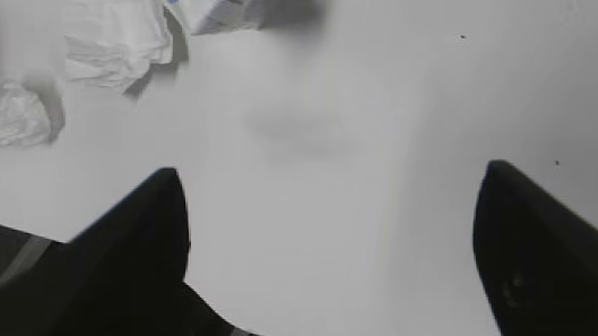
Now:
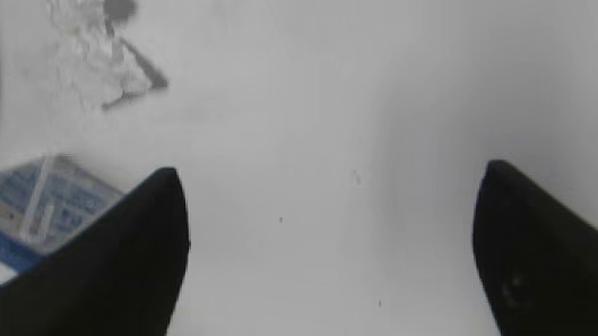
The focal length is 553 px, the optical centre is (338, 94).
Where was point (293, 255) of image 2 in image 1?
[458, 71]
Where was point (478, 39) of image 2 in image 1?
out of view
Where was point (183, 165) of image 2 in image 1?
out of view
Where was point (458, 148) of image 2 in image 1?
out of view
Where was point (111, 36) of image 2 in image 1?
out of view
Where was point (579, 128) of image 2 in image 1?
out of view
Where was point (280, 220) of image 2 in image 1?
[452, 27]
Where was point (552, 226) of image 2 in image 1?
on the gripper
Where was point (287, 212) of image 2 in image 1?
[463, 19]
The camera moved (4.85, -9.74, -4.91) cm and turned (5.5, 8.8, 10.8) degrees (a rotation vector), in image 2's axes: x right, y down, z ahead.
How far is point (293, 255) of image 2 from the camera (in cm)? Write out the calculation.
Same point in image 1: (458, 71)
Lens distortion: small
Corrected for the turn = (458, 71) rotated by (-5.5, -8.8, -10.8) degrees = (370, 110)
Disparity in y = 110 - 255 = -145 px
Pixels from centre = 110 - 94 = 16 px
Depth = (focal length * move down - pixels from centre * move ahead) / disparity = (553 * (-9.74) - 16 * (-4.91)) / (-145) = (-5386.22 - (-78.56)) / (-145) = -5307.66 / (-145) = 36.6 cm
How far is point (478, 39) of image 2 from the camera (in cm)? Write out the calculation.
Same point in image 1: out of view, so can't triangulate
Depth: about 36.0 cm
